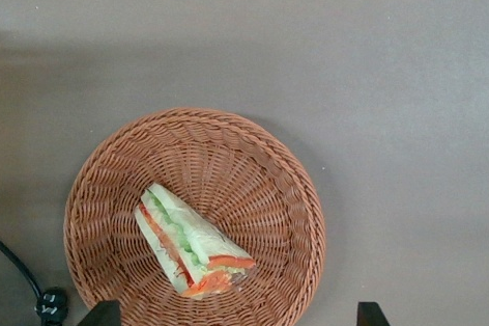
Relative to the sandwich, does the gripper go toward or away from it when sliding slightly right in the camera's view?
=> Away from
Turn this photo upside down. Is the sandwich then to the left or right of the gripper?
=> Right
